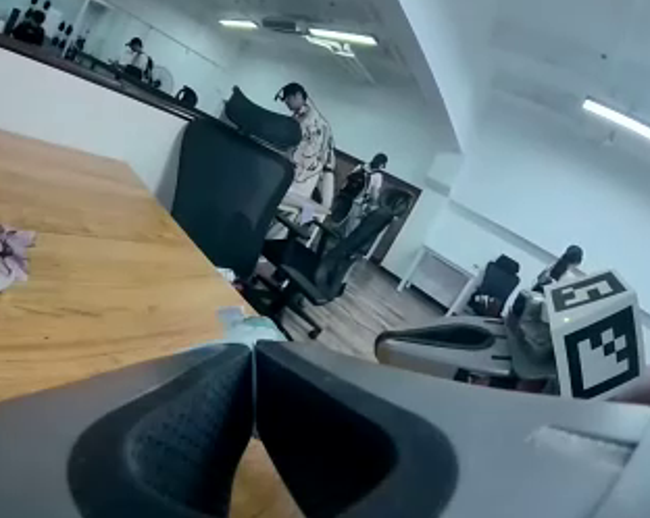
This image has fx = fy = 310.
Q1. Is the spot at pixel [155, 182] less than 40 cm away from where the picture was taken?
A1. No.

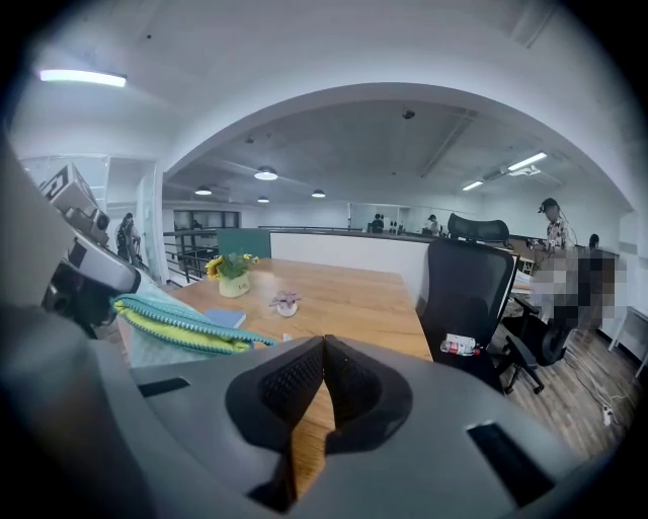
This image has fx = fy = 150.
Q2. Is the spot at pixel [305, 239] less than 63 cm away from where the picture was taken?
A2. No.

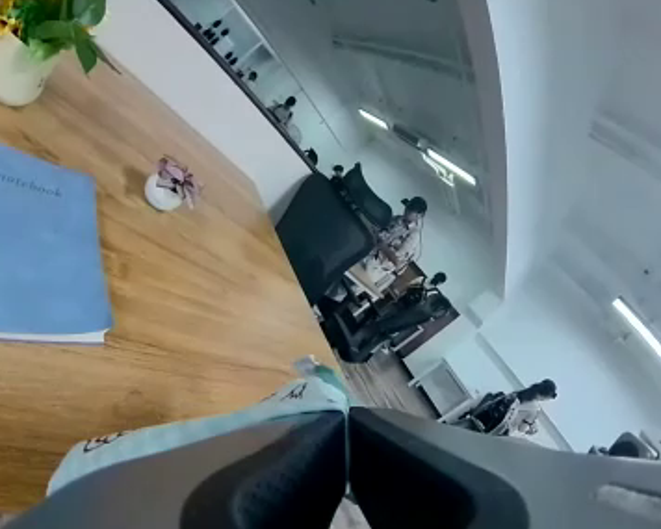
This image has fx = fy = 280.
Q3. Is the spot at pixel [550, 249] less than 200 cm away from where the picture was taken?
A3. No.

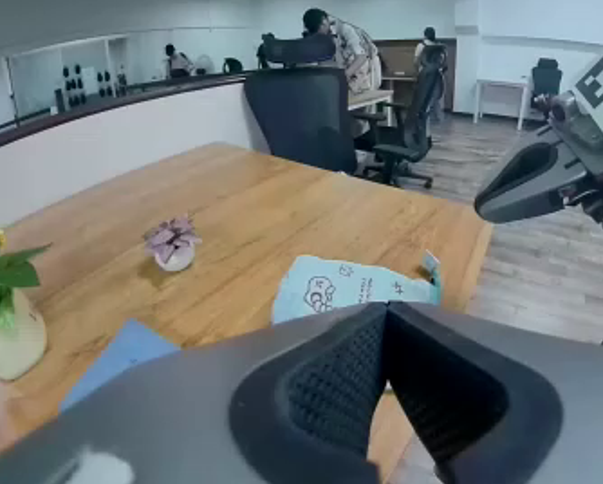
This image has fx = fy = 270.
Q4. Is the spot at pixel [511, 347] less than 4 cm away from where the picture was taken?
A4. No.

